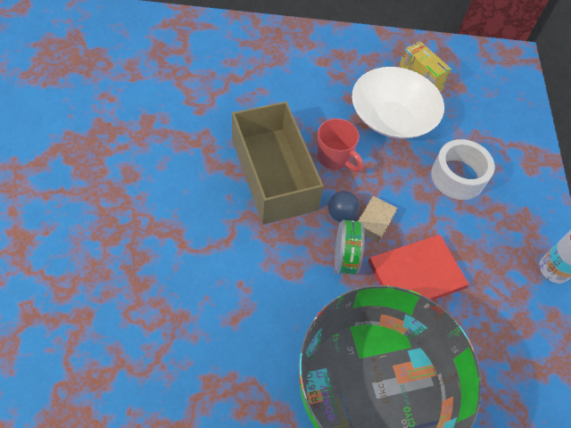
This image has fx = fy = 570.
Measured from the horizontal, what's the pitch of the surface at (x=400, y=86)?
46°
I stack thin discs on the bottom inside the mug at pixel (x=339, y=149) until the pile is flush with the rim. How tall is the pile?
5.6 centimeters
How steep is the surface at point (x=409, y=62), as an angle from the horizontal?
90°
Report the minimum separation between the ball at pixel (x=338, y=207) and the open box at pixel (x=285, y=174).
1.4 centimeters
